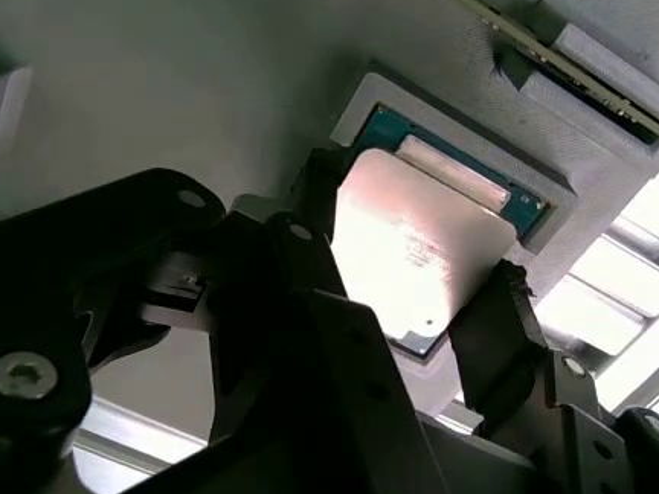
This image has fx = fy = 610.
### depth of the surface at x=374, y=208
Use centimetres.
13.8 cm.

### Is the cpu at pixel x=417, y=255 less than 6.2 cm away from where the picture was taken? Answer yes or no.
No.

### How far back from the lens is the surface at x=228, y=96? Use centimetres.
14.6 cm.

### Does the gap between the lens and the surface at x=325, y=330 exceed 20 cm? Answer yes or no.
No.

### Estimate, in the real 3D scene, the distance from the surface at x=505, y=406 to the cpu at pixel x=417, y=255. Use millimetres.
41 mm.

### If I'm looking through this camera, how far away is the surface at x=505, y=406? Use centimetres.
12.0 cm.

